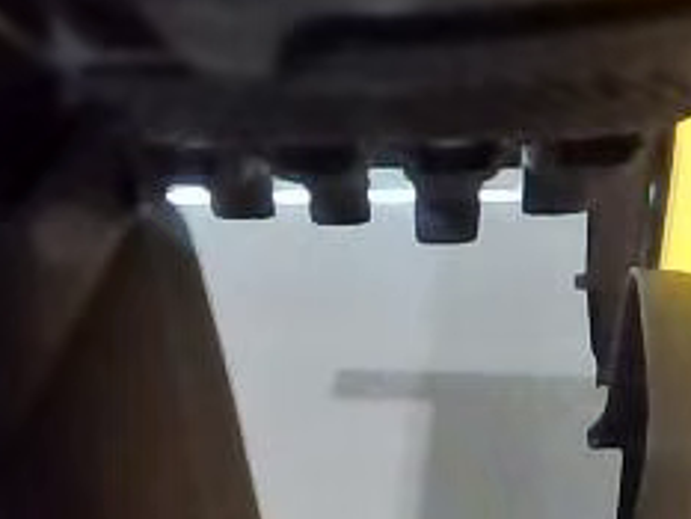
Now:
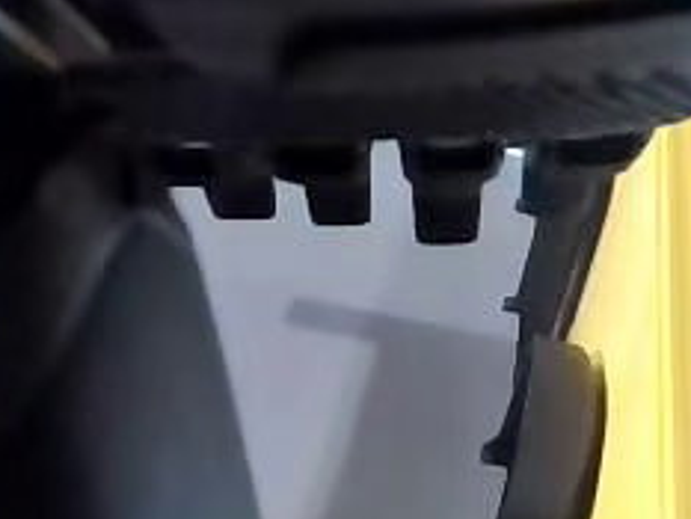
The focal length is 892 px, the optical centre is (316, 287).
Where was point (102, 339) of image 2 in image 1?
on the gripper
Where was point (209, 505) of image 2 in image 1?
on the gripper
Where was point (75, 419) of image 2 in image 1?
on the gripper
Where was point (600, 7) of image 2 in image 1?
on the gripper
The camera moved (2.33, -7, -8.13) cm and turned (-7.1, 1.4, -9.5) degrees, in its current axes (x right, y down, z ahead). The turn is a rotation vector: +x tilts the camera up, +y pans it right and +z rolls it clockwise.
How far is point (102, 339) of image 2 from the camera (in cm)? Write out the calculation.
Same point in image 1: it moves with the camera, so can't triangulate
Estimated depth ≈ 6.2 cm
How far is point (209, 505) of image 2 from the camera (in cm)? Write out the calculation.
Same point in image 1: it moves with the camera, so can't triangulate
Estimated depth ≈ 7.4 cm
